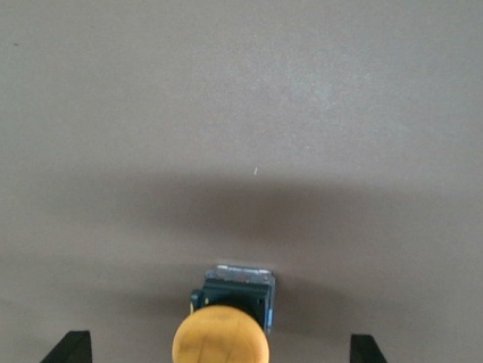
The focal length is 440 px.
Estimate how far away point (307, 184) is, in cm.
24.3
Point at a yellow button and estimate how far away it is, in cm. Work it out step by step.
Position in the image: (219, 343)
Endpoints: (173, 353), (268, 353)
Size in pixels = 268 − 173 = 95 px
Physical size ≈ 3.8 cm
Depth = focal length × physical size ÷ size in pixels = 440 × 3.8 ÷ 95 = 17.6 cm
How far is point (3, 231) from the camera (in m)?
0.26
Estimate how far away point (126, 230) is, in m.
0.25
